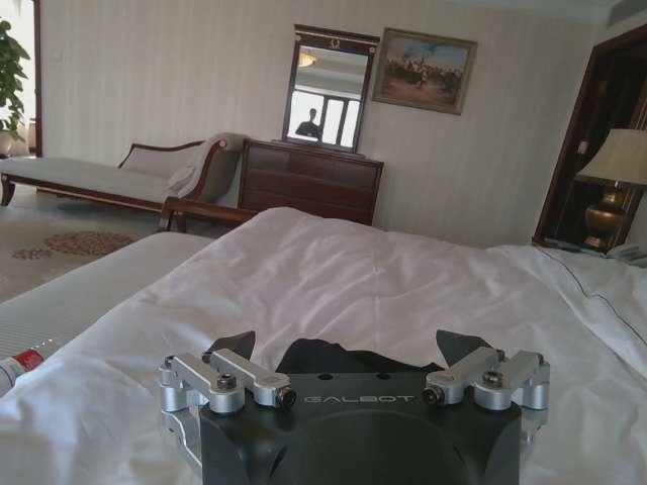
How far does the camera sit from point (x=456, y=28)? About 3.296 metres.
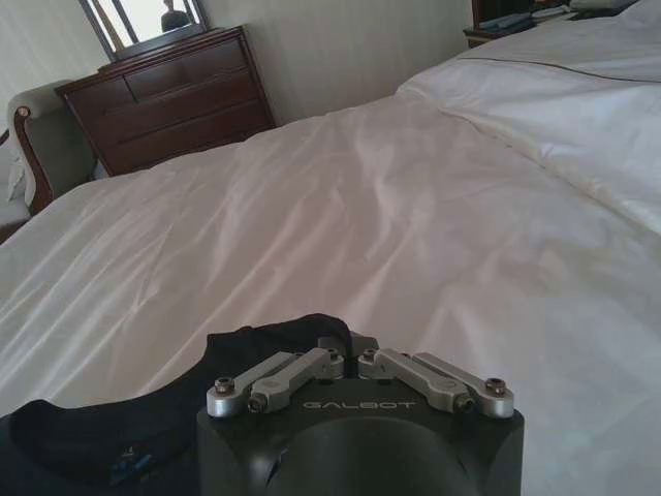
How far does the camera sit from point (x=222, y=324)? About 0.471 metres.
